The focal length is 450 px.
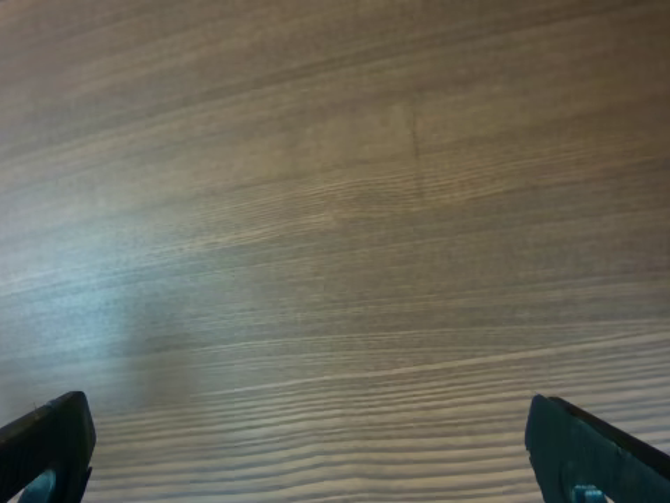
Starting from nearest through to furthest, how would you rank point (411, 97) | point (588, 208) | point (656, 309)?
point (656, 309)
point (588, 208)
point (411, 97)

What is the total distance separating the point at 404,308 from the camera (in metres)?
0.345

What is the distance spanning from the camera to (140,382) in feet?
1.227

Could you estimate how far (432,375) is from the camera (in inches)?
12.94

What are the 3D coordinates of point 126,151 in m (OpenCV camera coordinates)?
(-0.207, -0.099, 0.440)

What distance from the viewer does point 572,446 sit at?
81 mm

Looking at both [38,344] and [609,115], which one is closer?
[609,115]

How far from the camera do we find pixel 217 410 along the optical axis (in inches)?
13.95

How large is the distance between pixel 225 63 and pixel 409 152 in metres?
0.210

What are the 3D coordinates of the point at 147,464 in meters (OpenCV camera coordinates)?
(-0.150, 0.170, 0.354)

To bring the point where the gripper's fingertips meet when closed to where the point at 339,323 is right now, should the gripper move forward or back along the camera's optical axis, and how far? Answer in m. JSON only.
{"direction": "forward", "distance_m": 0.257}

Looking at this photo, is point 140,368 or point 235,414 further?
point 140,368

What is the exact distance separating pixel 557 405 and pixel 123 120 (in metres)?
0.475

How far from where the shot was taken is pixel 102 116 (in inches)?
18.05

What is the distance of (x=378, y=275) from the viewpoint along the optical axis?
356 mm

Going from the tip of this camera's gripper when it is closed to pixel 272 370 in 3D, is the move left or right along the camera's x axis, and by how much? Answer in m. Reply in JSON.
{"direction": "left", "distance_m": 0.045}

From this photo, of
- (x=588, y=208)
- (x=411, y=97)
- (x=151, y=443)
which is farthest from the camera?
(x=411, y=97)

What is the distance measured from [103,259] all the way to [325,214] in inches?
8.41

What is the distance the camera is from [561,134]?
355 millimetres

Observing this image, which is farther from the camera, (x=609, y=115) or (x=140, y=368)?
(x=140, y=368)

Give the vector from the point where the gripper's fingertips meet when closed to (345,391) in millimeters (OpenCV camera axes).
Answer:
(11, 70, 243)

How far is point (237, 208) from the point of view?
397 mm

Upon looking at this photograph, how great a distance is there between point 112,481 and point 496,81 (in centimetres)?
45.2

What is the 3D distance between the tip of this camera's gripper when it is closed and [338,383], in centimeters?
25.4

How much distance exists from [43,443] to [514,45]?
421 millimetres

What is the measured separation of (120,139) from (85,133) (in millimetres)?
46

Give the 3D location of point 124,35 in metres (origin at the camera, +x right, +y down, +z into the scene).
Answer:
(-0.230, -0.236, 0.483)
